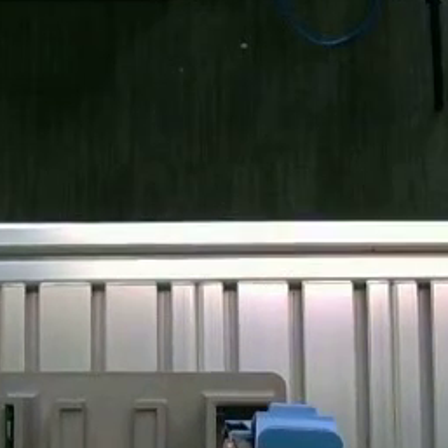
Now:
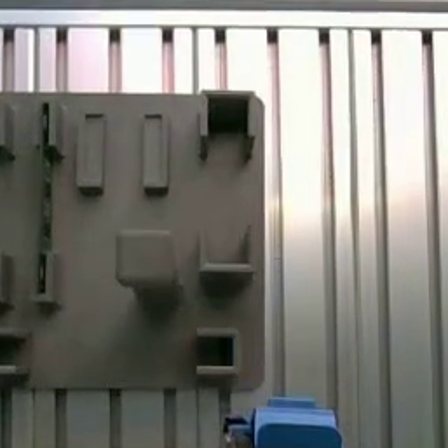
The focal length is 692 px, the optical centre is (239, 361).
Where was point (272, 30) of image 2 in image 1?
[295, 282]
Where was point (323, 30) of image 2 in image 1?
[358, 282]
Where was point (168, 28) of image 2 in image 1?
[164, 282]
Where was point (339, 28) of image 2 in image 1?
[378, 280]
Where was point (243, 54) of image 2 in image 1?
[258, 315]
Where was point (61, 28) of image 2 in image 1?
[32, 284]
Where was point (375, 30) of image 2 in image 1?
[422, 281]
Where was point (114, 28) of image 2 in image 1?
[97, 283]
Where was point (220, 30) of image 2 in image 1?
[230, 284]
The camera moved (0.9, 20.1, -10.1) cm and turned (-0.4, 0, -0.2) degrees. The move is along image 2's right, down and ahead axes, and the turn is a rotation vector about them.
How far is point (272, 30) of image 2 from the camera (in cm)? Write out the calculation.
Match in image 1: (295, 282)
Lens distortion: small
Corrected for the turn = (295, 282) rotated by (0.4, 0, 0.2) degrees = (295, 277)
Shift in y = 277 - 30 = 247 px
Pixels from centre = 277 - 361 = -84 px
Depth = (focal length · move down - pixels from centre · move ahead) / shift = (692 · 20.1 - (-84) · (-10.1)) / 247 = (13909.2 - 848.4) / 247 = 13060.8 / 247 = 52.9 cm
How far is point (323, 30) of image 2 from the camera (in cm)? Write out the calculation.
Match in image 1: (358, 282)
Lens distortion: small
Corrected for the turn = (358, 282) rotated by (0.4, 0, 0.2) degrees = (358, 278)
Shift in y = 278 - 30 = 248 px
Pixels from centre = 278 - 361 = -83 px
Depth = (focal length · move down - pixels from centre · move ahead) / shift = (692 · 20.1 - (-83) · (-10.1)) / 248 = (13909.2 - 838.3) / 248 = 13070.9 / 248 = 52.7 cm
